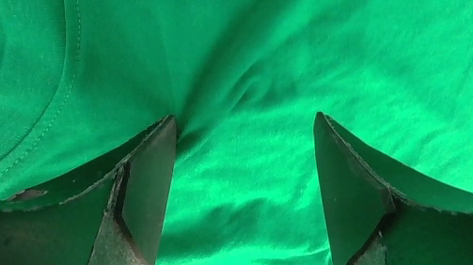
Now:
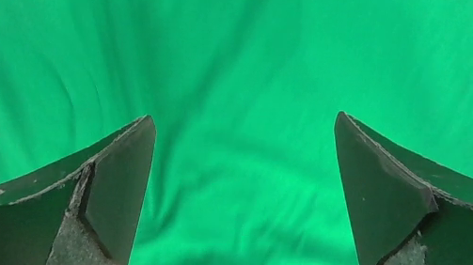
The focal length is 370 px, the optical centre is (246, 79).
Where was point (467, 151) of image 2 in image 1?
out of view
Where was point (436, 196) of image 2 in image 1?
on the gripper
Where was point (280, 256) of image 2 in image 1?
hidden
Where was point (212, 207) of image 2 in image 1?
[280, 120]
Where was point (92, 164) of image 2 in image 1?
on the gripper
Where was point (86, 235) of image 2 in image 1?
on the gripper
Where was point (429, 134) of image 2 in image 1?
out of view
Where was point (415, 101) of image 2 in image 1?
out of view
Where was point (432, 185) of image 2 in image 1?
on the gripper
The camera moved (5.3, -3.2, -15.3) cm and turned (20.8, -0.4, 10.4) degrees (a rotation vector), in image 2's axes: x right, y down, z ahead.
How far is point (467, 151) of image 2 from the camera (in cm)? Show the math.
In image 1: out of view, so can't triangulate
Depth: about 39.6 cm
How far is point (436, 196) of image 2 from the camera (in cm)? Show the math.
In image 1: it moves with the camera, so can't triangulate
Depth: about 7.1 cm
